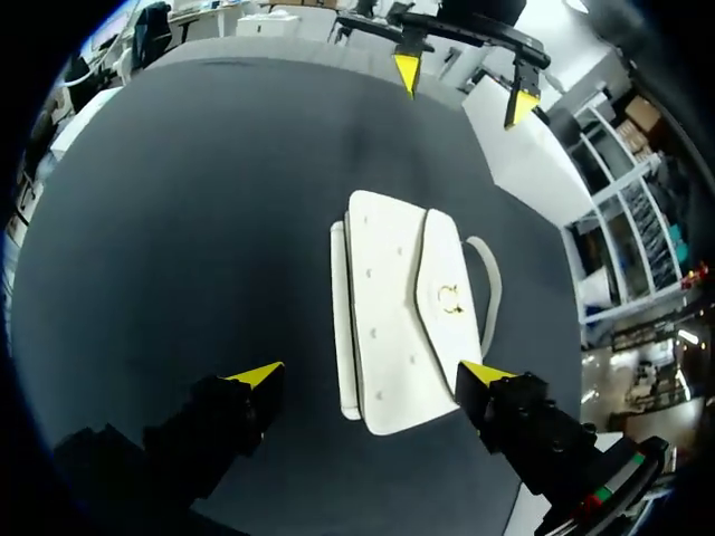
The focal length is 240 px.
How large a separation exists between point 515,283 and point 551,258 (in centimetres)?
20.9

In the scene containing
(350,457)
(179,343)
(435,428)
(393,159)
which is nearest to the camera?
(179,343)

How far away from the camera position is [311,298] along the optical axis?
0.214m

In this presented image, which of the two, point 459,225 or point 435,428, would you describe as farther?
point 459,225

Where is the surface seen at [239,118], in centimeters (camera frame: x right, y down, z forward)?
(-19.2, -23.4, 25.2)

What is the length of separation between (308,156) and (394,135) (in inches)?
6.65

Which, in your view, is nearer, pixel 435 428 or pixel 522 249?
pixel 435 428

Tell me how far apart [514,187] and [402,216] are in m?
0.378

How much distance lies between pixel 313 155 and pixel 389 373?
0.267 m

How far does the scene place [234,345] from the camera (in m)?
0.173

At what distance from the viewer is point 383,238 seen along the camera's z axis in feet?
0.643

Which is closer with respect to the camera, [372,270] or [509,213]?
[372,270]

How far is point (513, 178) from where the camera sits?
396 mm

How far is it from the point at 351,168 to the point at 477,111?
1.574 ft

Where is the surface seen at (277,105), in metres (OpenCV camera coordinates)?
(-0.148, -0.275, 0.285)

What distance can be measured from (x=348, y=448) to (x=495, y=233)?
14.87 inches

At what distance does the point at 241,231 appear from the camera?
208 millimetres

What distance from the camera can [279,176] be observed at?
0.244 metres

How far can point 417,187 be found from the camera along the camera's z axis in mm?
320

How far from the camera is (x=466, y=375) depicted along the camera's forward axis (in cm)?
9.3

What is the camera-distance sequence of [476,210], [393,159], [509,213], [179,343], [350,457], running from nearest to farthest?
[179,343] < [350,457] < [393,159] < [476,210] < [509,213]

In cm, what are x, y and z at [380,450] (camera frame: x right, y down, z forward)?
(1.0, 17.0, 18.6)

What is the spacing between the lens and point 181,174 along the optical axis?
19.6cm
